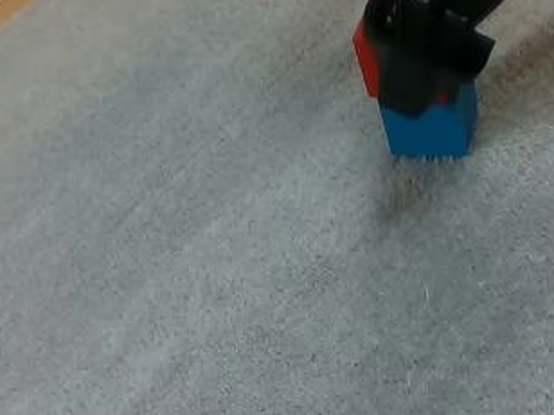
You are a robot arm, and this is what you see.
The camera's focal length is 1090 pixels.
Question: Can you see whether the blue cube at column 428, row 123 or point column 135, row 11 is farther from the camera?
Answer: point column 135, row 11

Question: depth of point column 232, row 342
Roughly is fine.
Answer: ~0.50 metres

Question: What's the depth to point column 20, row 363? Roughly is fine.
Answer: ~0.52 metres

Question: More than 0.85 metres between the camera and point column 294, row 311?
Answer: no

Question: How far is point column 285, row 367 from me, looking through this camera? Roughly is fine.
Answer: ~0.48 metres

